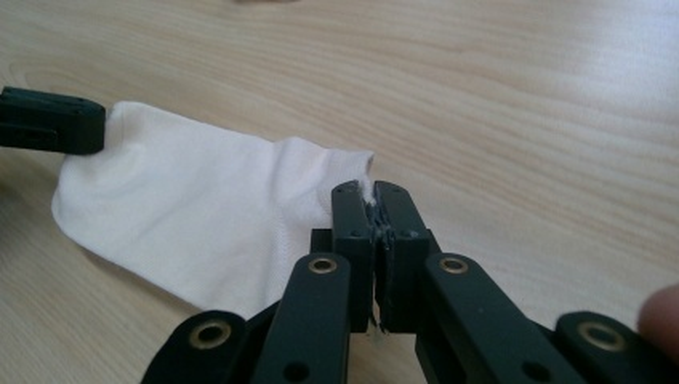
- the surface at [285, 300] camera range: 61mm.
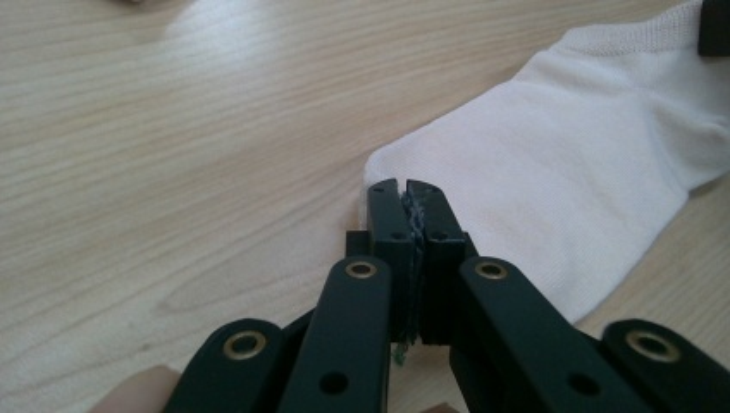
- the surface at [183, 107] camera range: 141mm.
